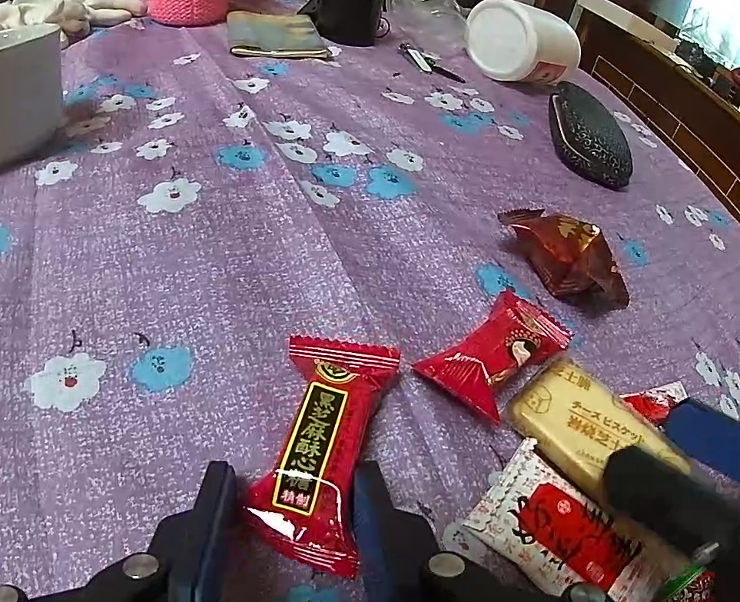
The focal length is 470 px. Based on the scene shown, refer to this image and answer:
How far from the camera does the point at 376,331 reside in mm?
168

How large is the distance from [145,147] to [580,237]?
22.0 centimetres

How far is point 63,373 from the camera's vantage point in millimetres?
127

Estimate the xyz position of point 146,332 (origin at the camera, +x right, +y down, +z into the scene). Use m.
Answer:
(-0.075, 0.010, 0.147)

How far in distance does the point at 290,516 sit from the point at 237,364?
57mm

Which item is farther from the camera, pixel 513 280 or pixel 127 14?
pixel 127 14

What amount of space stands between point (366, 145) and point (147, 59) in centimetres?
19.7

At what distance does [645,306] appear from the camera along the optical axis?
236 mm

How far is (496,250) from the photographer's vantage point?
0.23 metres

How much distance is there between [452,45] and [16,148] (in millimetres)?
407

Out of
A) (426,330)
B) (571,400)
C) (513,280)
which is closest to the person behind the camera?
(571,400)

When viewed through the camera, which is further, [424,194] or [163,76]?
[163,76]

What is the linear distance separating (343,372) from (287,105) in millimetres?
192

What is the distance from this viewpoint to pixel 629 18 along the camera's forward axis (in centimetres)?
94.6

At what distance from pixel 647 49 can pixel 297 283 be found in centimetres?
127.4

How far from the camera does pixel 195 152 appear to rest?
21.8 centimetres

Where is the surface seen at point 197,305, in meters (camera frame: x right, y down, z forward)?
(-0.060, 0.001, 0.159)

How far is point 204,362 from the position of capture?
0.14m

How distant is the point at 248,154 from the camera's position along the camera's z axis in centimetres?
22.4

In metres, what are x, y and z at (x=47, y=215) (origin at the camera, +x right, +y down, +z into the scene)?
(-0.139, -0.042, 0.170)

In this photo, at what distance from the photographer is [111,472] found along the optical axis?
0.11 meters

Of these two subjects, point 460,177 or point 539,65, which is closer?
point 460,177

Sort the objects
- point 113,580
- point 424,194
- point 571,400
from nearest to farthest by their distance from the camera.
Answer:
point 113,580
point 571,400
point 424,194
